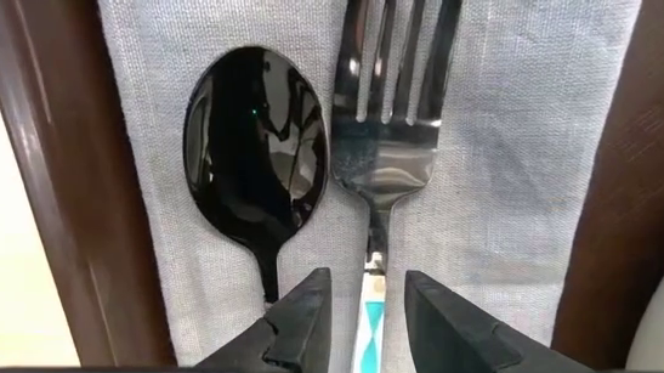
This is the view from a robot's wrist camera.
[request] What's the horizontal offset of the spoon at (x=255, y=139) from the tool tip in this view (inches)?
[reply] Left by 1.1 inches
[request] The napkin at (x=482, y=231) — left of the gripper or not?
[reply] No
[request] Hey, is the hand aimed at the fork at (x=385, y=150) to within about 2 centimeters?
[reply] No
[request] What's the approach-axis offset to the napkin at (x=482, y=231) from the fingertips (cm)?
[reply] 0.7 centimeters
